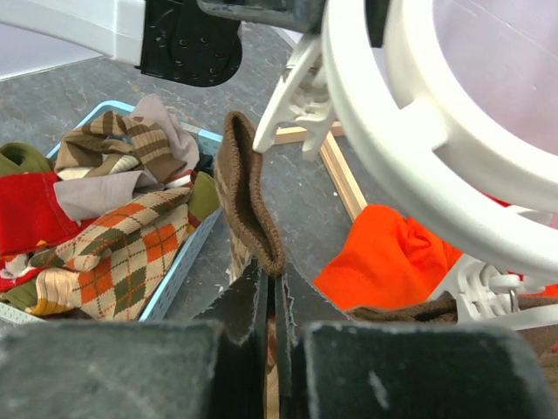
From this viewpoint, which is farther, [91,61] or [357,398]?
[91,61]

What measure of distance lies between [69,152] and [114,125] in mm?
64

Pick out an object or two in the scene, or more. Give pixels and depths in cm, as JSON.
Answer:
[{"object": "brown sock", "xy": [249, 193], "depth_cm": 13.4}]

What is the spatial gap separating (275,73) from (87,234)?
0.496 m

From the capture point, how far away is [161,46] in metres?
0.239

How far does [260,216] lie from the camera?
12.4 centimetres

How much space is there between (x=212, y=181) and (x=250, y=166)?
29.1 cm

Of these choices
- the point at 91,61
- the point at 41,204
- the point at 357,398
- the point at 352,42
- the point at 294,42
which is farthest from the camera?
the point at 294,42

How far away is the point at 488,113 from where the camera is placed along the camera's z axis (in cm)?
51.0

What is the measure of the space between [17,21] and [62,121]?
410 mm

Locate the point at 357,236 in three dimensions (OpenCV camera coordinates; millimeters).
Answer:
(99, 35, 477)

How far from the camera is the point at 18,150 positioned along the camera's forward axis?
438mm

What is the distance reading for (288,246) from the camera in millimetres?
513

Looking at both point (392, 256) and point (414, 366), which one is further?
point (392, 256)

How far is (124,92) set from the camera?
648mm

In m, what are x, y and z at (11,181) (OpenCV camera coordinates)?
(-0.280, -0.030, 0.391)

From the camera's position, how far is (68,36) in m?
0.239

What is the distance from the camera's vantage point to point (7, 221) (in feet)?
1.242
